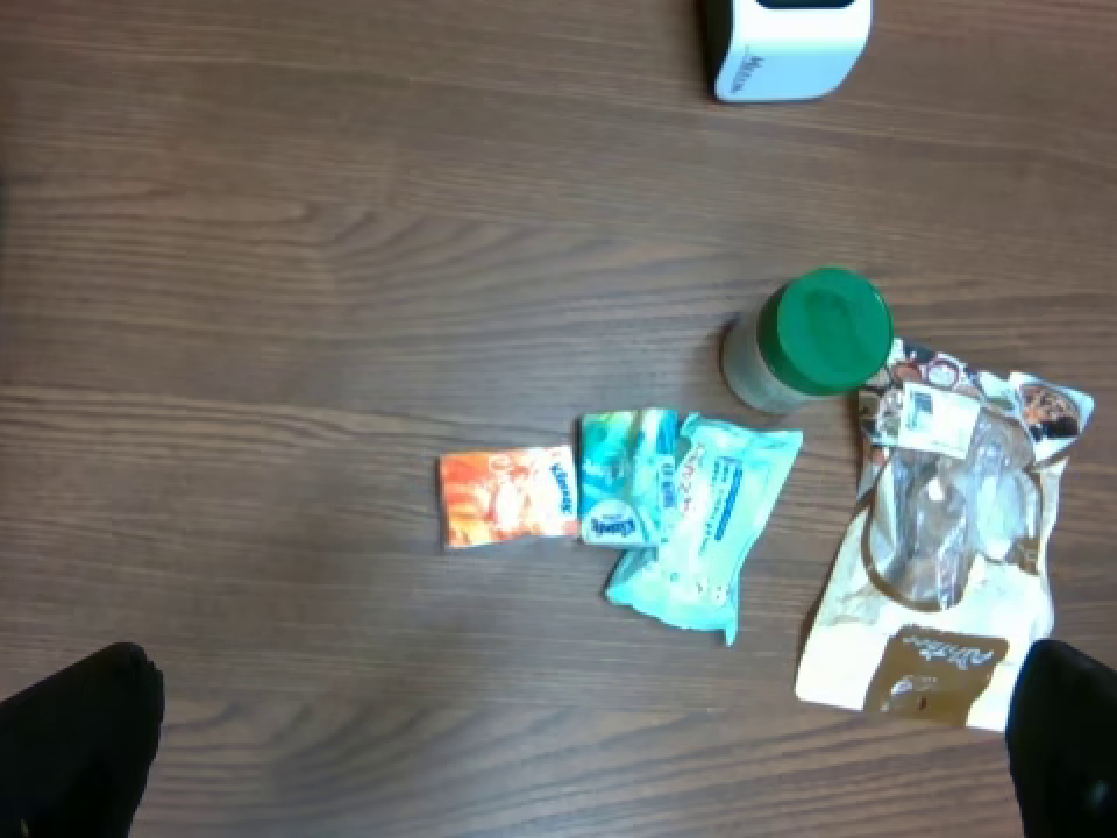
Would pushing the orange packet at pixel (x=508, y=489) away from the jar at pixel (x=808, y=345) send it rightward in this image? No
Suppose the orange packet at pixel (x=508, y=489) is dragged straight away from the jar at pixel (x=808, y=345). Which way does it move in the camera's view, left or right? Left
